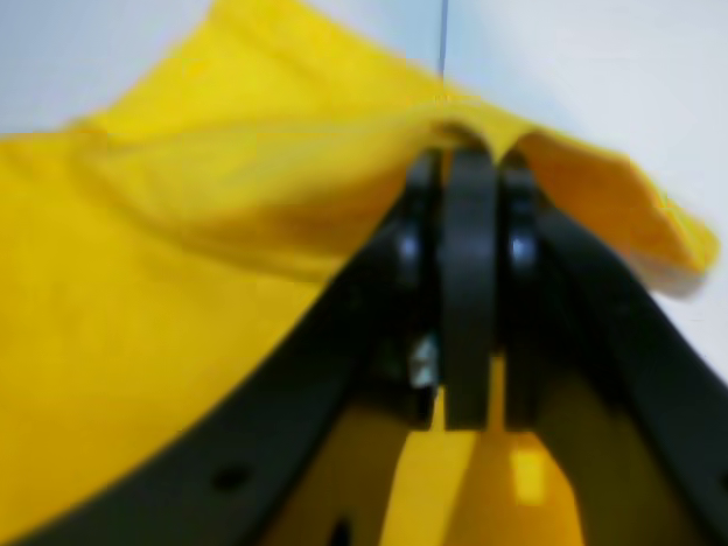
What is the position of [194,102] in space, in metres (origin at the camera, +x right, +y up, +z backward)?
(-0.059, 0.062, -0.244)

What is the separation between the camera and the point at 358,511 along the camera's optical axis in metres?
0.08

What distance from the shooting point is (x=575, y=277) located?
0.08 m

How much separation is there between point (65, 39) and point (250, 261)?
127mm

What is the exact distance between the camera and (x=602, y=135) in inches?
7.69

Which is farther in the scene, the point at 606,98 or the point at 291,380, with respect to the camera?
the point at 606,98

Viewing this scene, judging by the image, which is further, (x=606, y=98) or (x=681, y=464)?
(x=606, y=98)

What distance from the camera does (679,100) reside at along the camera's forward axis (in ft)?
0.62

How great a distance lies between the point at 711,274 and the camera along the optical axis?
178 millimetres

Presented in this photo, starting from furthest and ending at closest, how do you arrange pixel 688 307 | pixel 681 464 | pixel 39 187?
pixel 39 187
pixel 688 307
pixel 681 464

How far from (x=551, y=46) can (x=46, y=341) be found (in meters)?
0.20

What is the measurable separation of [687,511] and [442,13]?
0.666ft

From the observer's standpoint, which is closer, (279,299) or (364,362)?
(364,362)

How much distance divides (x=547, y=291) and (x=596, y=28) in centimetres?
15.2

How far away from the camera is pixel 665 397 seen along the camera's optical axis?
0.207ft

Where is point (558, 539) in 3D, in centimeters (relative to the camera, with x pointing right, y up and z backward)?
(5.2, -7.1, -16.6)

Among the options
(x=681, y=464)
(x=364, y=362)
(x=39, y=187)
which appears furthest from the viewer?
(x=39, y=187)

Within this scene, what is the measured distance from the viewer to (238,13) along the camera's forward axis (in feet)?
0.80

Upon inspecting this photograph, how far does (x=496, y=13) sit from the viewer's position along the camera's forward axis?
0.21 metres

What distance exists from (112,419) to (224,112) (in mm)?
111

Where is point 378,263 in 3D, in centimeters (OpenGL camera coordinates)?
(0.3, 0.1, -9.1)

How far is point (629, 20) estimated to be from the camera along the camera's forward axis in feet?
0.65
